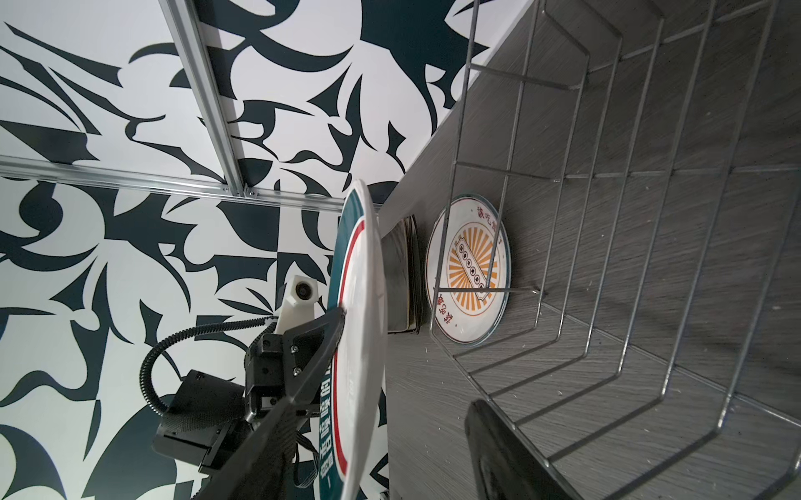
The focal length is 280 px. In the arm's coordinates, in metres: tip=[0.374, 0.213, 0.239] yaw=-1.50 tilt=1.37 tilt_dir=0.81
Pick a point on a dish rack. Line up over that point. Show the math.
Dish rack: pixel (649, 428)
Spot straight below the gripper: (765, 390)
Gap right in the picture ≈ -0.065 m
Gap up in the picture ≈ -0.029 m
Picture right, in the arm's axes = (cos(yaw), sin(yaw)) = (cos(-1.50), sin(-1.50)) = (0.071, -0.997)
Picture up, in the arm's axes = (-sin(yaw), cos(yaw)) = (0.997, 0.071)
Move = gap right × picture right + gap up × picture up = -0.065 × (0.071, -0.997) + (-0.029) × (0.997, 0.071) = (-0.034, 0.063) m
Goal = tip + move = (0.374, 0.213) + (-0.034, 0.063) = (0.340, 0.276) m
Length of the move = √((-0.034)² + 0.063²) = 0.072 m
Lined up before moving (within 0.02 m)? 0.072 ≥ 0.02, so no
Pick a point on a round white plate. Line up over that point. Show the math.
Round white plate: pixel (468, 313)
Spot straight below the gripper: (765, 390)
Gap right in the picture ≈ -0.257 m
Gap up in the picture ≈ 0.074 m
Picture right, in the arm's axes = (cos(yaw), sin(yaw)) = (cos(-1.50), sin(-1.50)) = (0.071, -0.997)
Picture up, in the arm's axes = (-sin(yaw), cos(yaw)) = (0.997, 0.071)
Move = gap right × picture right + gap up × picture up = -0.257 × (0.071, -0.997) + 0.074 × (0.997, 0.071) = (0.056, 0.261) m
Goal = tip + move = (0.374, 0.213) + (0.056, 0.261) = (0.430, 0.474) m
Length of the move = √(0.056² + 0.261²) = 0.267 m
Lined up before moving (within 0.02 m)? 0.267 ≥ 0.02, so no
